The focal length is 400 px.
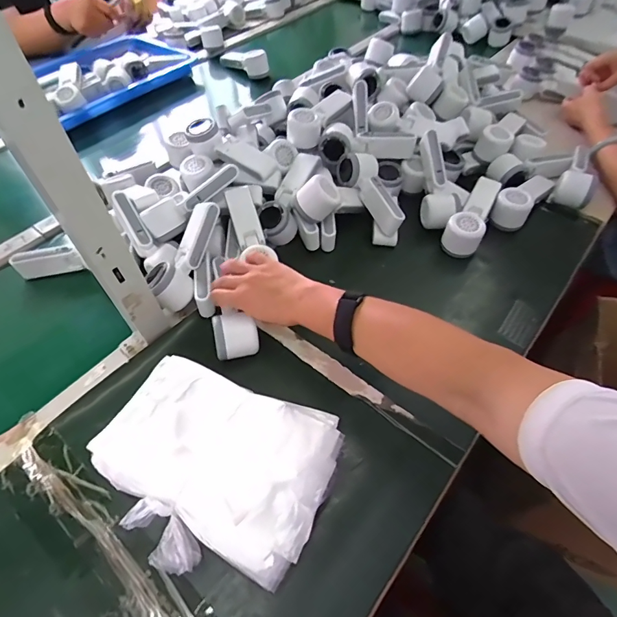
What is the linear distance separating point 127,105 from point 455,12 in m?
0.934

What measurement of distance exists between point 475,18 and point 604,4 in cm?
34.2

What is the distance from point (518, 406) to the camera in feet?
1.080

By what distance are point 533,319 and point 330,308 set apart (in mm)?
313

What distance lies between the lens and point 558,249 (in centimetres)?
68.8

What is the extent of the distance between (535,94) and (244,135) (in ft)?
2.243

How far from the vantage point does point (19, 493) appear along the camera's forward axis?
458 mm

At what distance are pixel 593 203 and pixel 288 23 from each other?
1.202m

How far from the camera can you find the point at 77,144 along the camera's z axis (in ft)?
3.215

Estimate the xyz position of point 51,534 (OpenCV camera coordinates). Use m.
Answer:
(-0.274, 0.241, 0.431)

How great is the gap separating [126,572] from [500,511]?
1.935 feet

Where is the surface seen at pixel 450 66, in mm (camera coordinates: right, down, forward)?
(282, -480, 801)

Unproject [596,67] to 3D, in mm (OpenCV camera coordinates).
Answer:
(652, -547, 914)

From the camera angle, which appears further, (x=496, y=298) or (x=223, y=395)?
(x=496, y=298)

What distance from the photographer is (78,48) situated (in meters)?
1.129

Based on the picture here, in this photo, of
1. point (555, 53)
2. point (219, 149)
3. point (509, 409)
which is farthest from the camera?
point (555, 53)

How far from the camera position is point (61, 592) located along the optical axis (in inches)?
15.86

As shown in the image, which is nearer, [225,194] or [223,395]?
[223,395]

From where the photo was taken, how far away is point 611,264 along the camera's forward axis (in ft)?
3.040

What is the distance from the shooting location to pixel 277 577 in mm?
379

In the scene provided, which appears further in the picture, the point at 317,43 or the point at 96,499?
the point at 317,43

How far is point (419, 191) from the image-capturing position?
74.1 cm

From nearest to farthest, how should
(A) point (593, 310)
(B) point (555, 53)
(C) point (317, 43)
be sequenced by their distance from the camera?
1. (A) point (593, 310)
2. (B) point (555, 53)
3. (C) point (317, 43)
